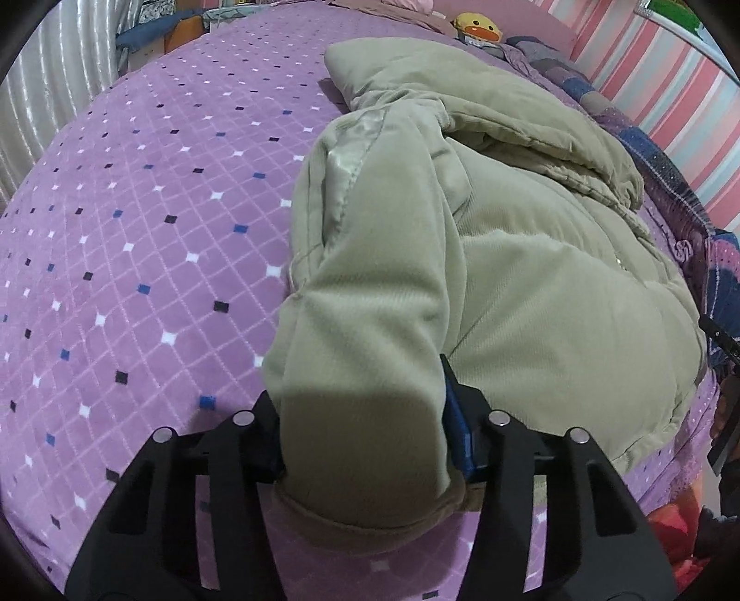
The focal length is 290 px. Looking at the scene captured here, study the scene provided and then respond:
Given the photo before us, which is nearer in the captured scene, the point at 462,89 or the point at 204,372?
the point at 204,372

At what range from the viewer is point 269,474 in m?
0.063

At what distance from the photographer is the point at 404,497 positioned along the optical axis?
0.218 ft

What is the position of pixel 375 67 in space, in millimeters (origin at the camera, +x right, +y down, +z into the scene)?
(5, -213, 202)

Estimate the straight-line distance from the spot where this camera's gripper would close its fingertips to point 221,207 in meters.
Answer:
0.132

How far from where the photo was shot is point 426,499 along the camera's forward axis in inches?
2.64

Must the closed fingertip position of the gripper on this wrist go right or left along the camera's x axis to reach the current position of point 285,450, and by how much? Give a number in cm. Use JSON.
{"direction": "left", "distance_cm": 2.4}

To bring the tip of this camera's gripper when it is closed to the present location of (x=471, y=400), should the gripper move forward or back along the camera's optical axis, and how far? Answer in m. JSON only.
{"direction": "back", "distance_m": 0.045}

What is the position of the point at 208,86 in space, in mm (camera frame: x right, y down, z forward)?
(-184, -240, 219)

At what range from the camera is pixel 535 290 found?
11.8cm

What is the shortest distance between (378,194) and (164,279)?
12.0 centimetres

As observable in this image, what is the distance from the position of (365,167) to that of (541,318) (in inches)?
3.95

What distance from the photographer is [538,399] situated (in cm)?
10.5

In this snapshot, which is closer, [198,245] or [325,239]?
[325,239]

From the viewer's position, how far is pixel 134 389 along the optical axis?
95mm

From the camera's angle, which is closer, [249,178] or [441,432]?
[441,432]

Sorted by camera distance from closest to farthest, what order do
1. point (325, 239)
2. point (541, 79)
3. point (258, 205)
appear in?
point (325, 239)
point (258, 205)
point (541, 79)

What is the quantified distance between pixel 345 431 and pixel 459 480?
1.66 inches

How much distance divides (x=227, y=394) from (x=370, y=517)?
8.1 cm

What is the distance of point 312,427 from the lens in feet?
0.231

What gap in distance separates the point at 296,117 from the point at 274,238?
0.149 meters

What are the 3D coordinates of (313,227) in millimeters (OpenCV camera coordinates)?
(-23, -28, 112)

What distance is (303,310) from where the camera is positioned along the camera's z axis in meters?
0.085

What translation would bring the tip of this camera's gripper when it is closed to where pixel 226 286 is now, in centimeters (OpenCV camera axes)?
(-7.4, -4.0, 0.4)

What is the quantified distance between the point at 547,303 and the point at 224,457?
139mm

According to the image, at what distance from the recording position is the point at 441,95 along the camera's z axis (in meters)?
0.167

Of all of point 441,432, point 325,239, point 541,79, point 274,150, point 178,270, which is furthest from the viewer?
point 541,79
